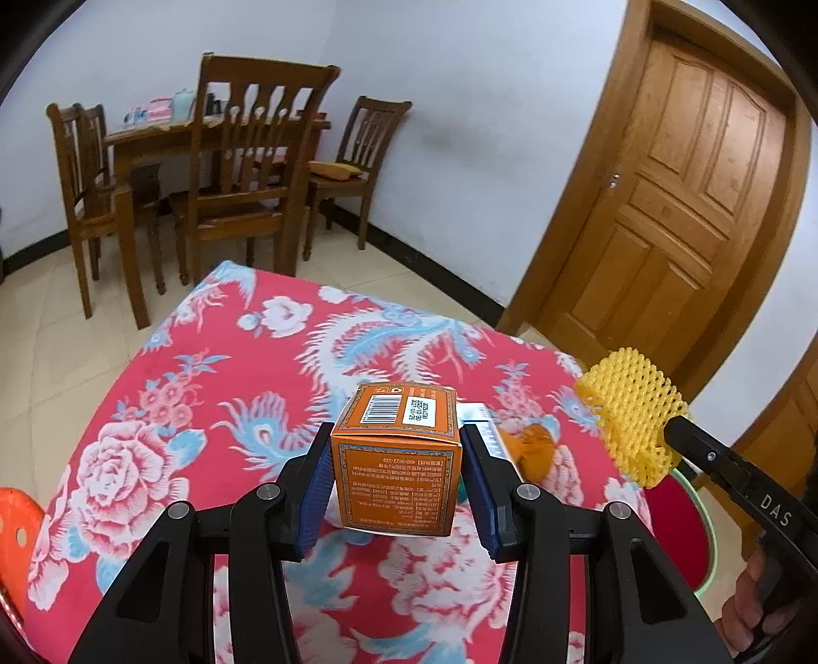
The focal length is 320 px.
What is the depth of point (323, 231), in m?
1.91
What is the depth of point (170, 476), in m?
0.17
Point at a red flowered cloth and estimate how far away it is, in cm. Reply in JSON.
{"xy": [228, 393], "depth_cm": 24.2}
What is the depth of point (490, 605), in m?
0.16
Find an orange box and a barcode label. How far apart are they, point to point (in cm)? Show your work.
Orange box: at (396, 436), depth ≈ 10.1 cm
Barcode label: at (382, 409), depth ≈ 11.7 cm
Gap in the image plane ≈ 0.8 cm
Depth gap = 11.7 − 10.1 = 1.6 cm
Distance = √(gap in the image plane² + depth gap²) = √(0.8² + 1.6²) = 1.8 cm
